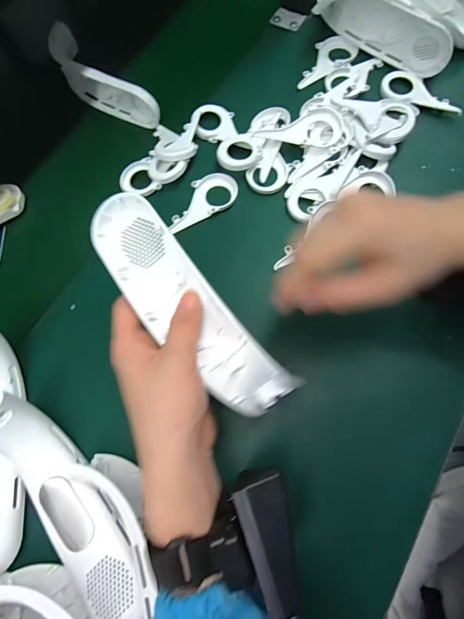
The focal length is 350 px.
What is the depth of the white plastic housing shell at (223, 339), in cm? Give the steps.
Opposite edges: (97, 208), (269, 408)
Actual size ~ 19.3 cm
Size in the image = sqrt((269 - 97)**2 + (408 - 208)**2) = 264 px
Distance from the camera = focal length * actual size / size in the image = 350 * 19.3 / 264 = 25.6 cm
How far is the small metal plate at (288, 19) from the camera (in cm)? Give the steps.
Opposite edges: (272, 15), (302, 24)
Actual size ~ 4.1 cm
Size in the image = sqrt((302 - 272)**2 + (24 - 15)**2) = 31 px
Distance from the camera = focal length * actual size / size in the image = 350 * 4.1 / 31 = 46.3 cm
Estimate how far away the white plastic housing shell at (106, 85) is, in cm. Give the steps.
Opposite edges: (48, 37), (158, 127)
Actual size ~ 17.7 cm
Size in the image = sqrt((158 - 48)**2 + (127 - 37)**2) = 142 px
Distance from the camera = focal length * actual size / size in the image = 350 * 17.7 / 142 = 43.6 cm
